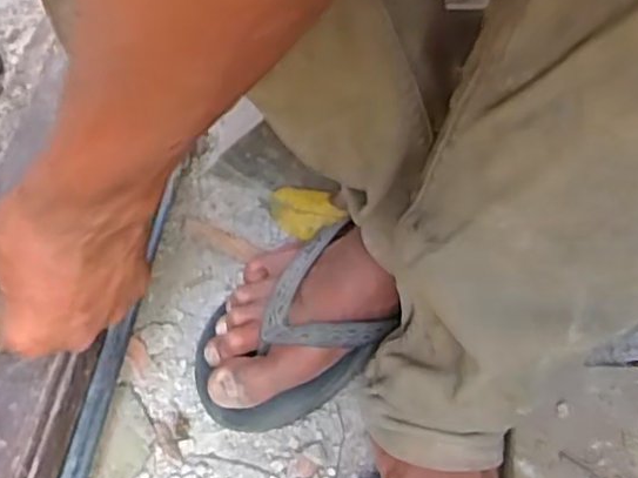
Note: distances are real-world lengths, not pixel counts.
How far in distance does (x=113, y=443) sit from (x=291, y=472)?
0.393ft

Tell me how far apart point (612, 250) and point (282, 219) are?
1.135ft

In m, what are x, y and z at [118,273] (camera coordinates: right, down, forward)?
(-0.102, 0.018, 0.387)

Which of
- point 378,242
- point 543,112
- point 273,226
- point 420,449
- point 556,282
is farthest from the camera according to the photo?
point 273,226

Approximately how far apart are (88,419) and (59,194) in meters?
0.213

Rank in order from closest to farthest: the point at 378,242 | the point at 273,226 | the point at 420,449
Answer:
the point at 420,449, the point at 378,242, the point at 273,226

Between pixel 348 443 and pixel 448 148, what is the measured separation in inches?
10.53

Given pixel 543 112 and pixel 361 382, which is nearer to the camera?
pixel 543 112

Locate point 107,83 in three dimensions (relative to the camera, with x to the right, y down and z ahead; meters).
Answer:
(-0.074, -0.054, 0.268)

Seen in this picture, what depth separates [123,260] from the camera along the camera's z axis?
1.262ft

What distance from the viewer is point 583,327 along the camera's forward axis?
1.069ft

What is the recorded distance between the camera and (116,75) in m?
0.261

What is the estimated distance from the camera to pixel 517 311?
326 mm

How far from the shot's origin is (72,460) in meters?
0.465

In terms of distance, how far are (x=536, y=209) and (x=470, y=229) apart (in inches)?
1.19

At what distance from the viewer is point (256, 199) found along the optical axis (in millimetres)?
625

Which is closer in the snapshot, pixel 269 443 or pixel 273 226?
pixel 269 443

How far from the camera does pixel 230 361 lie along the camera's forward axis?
0.510 metres

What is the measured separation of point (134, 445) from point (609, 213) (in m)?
0.355

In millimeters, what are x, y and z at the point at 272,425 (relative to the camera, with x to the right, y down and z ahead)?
(-32, 128, 509)

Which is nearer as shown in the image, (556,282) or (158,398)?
(556,282)

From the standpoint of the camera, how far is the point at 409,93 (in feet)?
1.136

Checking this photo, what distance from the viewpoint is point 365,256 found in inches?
19.40
